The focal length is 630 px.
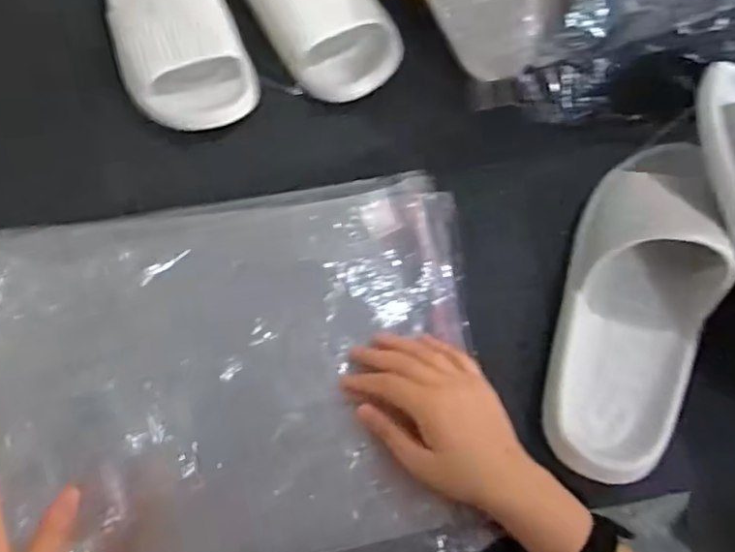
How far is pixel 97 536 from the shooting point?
18.10 inches

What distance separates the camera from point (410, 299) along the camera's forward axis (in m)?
0.520

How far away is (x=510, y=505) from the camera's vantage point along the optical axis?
0.430 meters

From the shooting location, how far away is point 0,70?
0.856 m

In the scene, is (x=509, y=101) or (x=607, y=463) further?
(x=509, y=101)

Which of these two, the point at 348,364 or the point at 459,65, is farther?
the point at 459,65

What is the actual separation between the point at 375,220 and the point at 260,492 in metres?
0.233

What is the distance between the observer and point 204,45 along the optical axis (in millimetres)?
610

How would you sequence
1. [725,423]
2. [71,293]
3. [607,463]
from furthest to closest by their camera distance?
[725,423] > [71,293] > [607,463]

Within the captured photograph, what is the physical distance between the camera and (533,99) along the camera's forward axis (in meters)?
0.578

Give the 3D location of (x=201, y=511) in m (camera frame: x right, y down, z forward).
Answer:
(-0.120, 0.171, 0.462)

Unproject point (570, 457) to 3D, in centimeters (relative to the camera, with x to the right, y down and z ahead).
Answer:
(14.8, 13.2, 45.8)

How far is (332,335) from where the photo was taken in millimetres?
516

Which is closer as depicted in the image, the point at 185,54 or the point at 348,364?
the point at 348,364

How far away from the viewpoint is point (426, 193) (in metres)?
0.537

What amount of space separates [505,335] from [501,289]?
0.137ft

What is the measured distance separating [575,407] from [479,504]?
104 millimetres

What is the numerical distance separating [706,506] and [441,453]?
58.5cm

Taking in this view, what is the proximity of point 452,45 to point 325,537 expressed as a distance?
443 millimetres

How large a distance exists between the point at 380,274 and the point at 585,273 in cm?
16.5

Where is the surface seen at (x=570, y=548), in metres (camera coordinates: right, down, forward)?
(0.135, 0.180, 0.417)

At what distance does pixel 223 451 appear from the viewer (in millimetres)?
476

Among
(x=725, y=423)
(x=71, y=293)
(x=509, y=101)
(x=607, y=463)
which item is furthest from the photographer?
(x=725, y=423)
